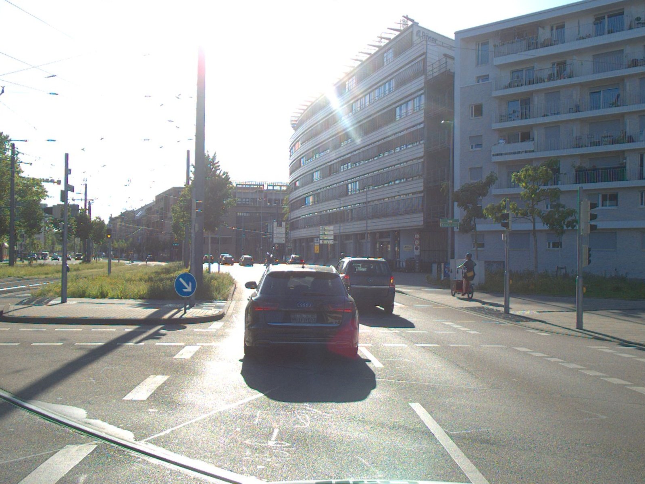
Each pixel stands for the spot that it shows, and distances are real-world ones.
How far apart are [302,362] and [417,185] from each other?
187 feet

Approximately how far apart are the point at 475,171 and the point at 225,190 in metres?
31.0

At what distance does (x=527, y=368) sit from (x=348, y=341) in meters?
2.81

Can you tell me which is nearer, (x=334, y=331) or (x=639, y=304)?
(x=334, y=331)

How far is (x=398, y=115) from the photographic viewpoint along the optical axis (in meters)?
71.7

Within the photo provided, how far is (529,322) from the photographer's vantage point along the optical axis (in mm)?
18818

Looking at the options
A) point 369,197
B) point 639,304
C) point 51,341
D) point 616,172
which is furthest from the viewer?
point 369,197

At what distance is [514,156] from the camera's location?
2197 inches

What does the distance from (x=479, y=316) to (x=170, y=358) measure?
1367 cm

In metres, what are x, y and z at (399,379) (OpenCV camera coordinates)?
(1.01, 1.73, 8.57)

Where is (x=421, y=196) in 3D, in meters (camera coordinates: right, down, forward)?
(9.85, -4.36, 64.64)

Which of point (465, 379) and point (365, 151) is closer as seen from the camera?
point (465, 379)

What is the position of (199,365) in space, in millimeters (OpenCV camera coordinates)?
(-1788, 1702, 9477)

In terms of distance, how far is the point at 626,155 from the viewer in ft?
165

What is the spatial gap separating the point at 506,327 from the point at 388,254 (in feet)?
189

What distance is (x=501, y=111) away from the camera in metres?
57.9

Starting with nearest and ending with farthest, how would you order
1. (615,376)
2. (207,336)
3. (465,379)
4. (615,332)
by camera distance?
(465,379) → (615,376) → (207,336) → (615,332)

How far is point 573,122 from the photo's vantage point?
52546 mm

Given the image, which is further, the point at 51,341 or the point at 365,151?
the point at 365,151

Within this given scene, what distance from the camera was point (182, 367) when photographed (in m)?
9.25

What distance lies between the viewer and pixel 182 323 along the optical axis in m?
16.1

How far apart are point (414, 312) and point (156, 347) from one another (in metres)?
12.4

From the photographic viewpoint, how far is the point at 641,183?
49478mm
